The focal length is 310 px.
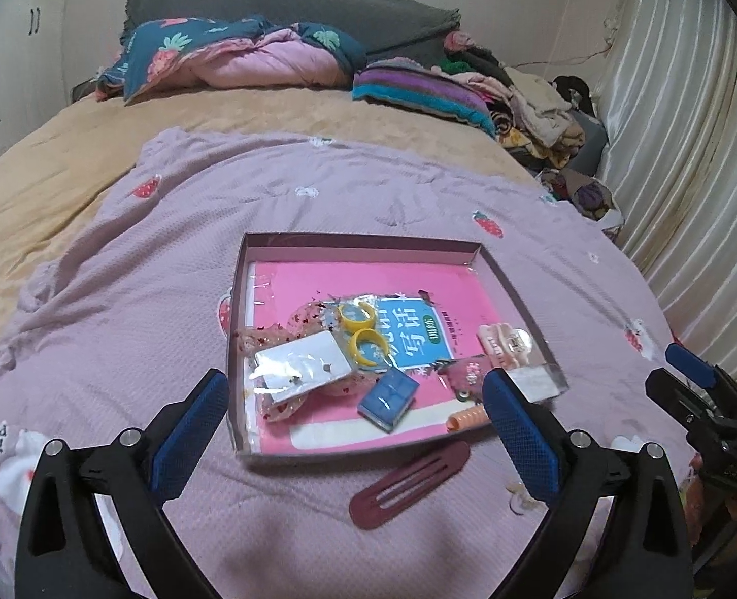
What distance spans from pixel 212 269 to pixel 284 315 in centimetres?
9.7

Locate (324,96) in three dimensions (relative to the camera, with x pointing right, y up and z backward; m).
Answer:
(-0.154, 0.736, -0.954)

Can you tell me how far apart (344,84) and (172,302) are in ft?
3.937

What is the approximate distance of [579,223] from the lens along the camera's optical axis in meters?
0.650

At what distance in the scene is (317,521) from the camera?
178mm

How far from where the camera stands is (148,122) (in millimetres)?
613

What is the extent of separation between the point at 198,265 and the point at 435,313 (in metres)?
0.260

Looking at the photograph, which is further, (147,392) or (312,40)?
(312,40)

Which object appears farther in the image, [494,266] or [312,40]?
[312,40]

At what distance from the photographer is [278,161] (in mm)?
481

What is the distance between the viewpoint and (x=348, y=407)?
0.798 feet

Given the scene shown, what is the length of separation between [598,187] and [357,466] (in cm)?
184.7

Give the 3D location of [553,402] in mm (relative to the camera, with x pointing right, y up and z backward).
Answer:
(204, -114, -289)

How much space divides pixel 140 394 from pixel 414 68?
135.4 centimetres

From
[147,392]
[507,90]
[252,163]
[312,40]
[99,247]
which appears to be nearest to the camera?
[147,392]

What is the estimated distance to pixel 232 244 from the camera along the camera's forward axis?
331 millimetres

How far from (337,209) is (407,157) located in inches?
12.02

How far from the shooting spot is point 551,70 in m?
1.520

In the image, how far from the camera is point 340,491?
197 mm

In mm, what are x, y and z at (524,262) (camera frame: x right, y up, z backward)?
(248, 56, -452)

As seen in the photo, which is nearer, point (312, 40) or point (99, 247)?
point (99, 247)

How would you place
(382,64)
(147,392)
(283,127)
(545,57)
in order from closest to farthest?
(147,392) → (283,127) → (382,64) → (545,57)

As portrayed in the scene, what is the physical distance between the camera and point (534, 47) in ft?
4.848
